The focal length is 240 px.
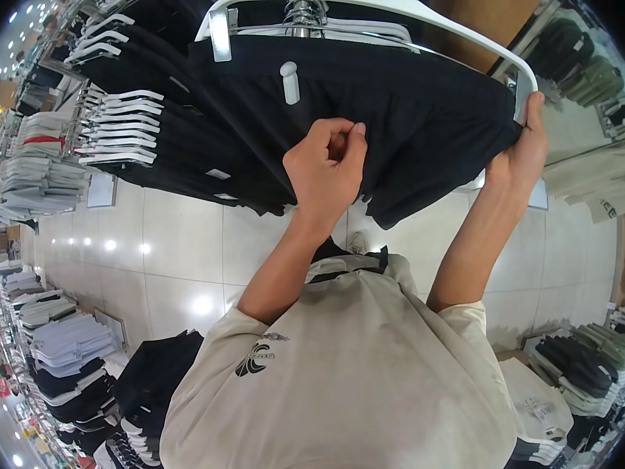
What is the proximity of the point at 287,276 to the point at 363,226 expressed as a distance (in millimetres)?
1207

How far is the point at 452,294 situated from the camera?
0.31m

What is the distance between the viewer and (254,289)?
1.093 feet

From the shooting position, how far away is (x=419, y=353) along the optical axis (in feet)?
0.80

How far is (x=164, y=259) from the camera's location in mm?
1614

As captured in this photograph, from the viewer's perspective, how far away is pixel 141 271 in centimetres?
166.0

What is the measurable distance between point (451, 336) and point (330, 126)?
0.945 ft

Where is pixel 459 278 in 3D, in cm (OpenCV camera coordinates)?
(20.3, 5.8, 28.5)

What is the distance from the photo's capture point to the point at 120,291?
69.34 inches

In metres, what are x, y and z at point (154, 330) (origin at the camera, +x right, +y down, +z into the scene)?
(-1.376, 0.826, 1.648)

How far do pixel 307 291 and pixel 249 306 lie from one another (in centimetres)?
11.6

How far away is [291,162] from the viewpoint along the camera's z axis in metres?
0.23

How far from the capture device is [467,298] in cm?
29.5

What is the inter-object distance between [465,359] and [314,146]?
291 mm

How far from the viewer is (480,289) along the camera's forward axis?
288 mm

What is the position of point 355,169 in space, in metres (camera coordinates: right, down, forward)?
(0.042, -0.064, 0.228)
